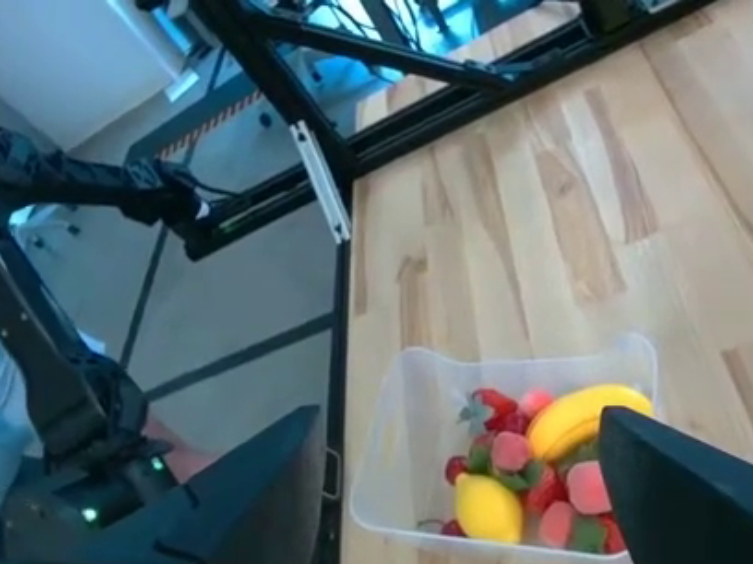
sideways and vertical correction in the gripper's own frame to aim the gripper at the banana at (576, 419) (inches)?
To center the banana at (576, 419) on the tool axis, the gripper moves 3.6in right and 5.7in down.
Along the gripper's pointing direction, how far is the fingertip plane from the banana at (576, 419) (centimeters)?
The approach-axis offset between the TCP and the banana at (576, 419) is 26.6cm.
